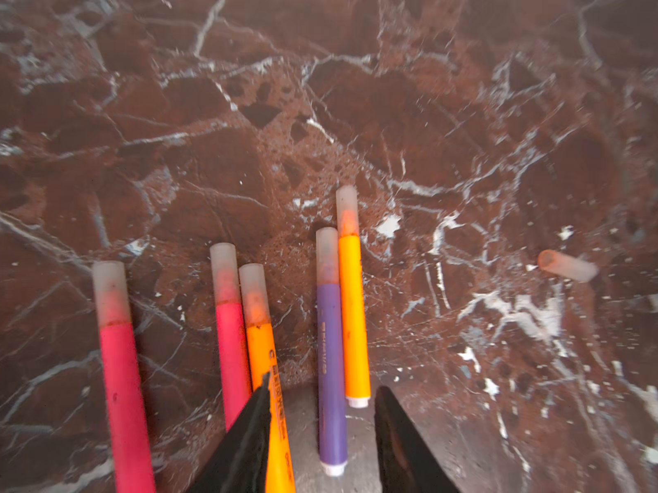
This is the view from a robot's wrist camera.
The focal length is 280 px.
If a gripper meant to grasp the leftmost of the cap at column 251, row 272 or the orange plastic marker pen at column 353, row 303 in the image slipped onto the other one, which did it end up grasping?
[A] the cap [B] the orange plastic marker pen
[B] the orange plastic marker pen

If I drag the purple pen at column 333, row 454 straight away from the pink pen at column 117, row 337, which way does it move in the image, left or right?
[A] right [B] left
[A] right

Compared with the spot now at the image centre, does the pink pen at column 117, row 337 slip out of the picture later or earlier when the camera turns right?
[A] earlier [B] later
[A] earlier

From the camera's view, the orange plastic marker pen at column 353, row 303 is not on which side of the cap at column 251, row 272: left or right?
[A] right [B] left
[B] left

